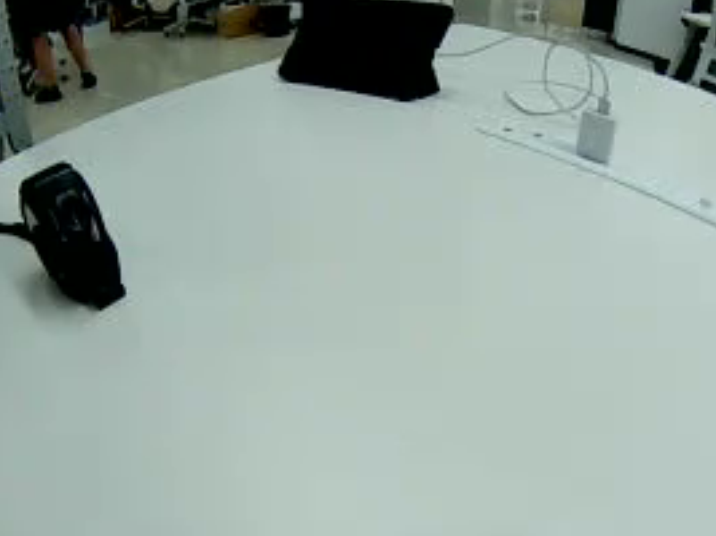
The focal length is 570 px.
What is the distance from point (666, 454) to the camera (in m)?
0.254

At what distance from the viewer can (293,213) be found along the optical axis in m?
0.460

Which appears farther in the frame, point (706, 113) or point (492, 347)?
point (706, 113)

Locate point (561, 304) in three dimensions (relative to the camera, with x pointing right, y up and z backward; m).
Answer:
(0.133, -0.021, -0.357)

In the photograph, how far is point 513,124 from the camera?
2.075 ft

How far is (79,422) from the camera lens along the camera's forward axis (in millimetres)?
282

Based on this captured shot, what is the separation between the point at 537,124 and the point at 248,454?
0.527 metres

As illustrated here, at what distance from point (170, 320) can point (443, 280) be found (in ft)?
0.597

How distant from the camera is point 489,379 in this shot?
0.302 meters

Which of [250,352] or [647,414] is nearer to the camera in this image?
[647,414]

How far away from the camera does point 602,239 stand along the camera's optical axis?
0.427 metres

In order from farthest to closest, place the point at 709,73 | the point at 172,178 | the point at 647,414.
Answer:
the point at 709,73, the point at 172,178, the point at 647,414

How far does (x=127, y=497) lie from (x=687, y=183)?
576mm

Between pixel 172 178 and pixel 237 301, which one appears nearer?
pixel 237 301

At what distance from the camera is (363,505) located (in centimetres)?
23.9

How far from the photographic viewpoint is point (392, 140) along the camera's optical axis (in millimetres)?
587

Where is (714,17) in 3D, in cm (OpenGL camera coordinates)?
(181.5, 140.6, -236.3)

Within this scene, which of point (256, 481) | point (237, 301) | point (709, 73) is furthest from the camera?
point (709, 73)

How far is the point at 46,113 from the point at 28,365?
3.805 m

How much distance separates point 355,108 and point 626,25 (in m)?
5.684

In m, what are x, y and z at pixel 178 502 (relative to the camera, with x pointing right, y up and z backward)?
(-0.086, -0.107, -0.241)

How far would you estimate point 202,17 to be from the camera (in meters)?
4.775

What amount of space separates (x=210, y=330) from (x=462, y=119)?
426mm
